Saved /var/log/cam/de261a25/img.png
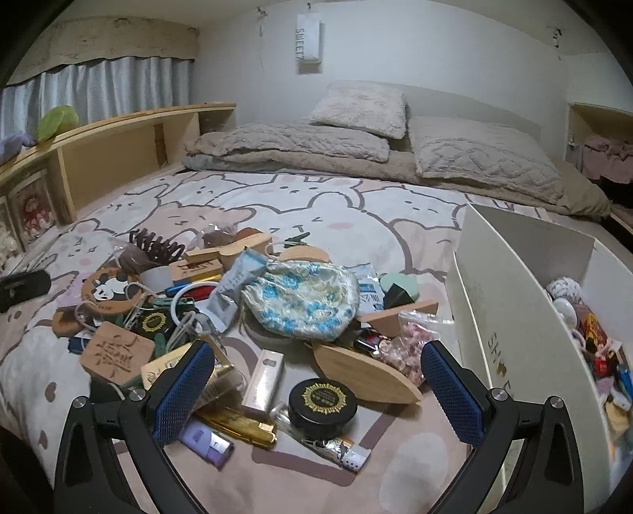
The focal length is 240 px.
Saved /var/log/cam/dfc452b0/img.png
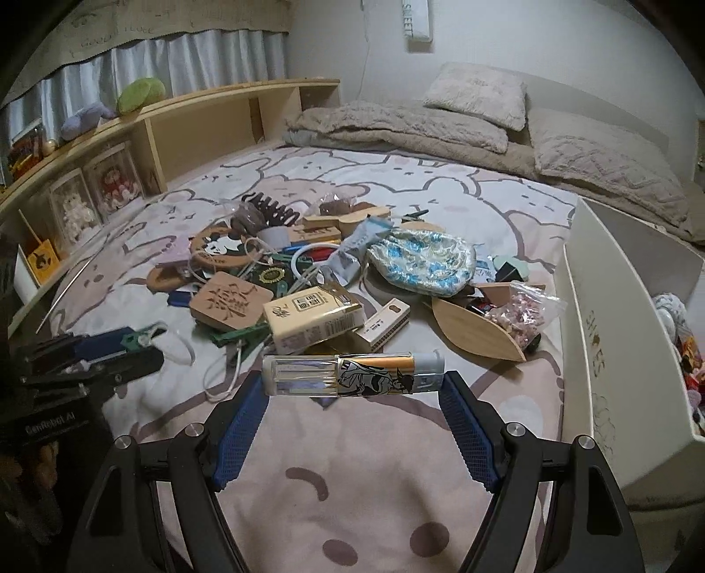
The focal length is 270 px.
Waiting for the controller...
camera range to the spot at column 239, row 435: 8.0 centimeters
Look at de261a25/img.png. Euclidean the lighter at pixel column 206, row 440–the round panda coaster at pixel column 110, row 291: 22.7 centimeters
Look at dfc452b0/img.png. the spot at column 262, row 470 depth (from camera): 15.0 centimeters
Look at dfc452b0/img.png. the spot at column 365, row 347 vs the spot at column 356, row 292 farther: the spot at column 356, row 292
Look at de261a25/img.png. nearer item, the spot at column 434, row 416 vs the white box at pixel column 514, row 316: the white box at pixel column 514, row 316
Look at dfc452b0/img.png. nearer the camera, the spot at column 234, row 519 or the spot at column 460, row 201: the spot at column 234, row 519
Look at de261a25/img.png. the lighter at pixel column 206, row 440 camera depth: 13.1 centimeters
